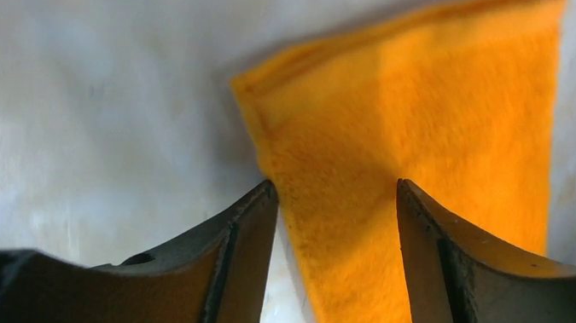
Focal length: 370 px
Say the depth of the half-rolled orange terry towel at pixel (412, 99). Report lengths in m. Tell me briefly.
=> 0.151 m, roughly.
Which side of the fingers is the half-rolled orange terry towel at pixel (412, 99) on, and how far over (m)? Tell me briefly.
=> Just about 0.032 m right.
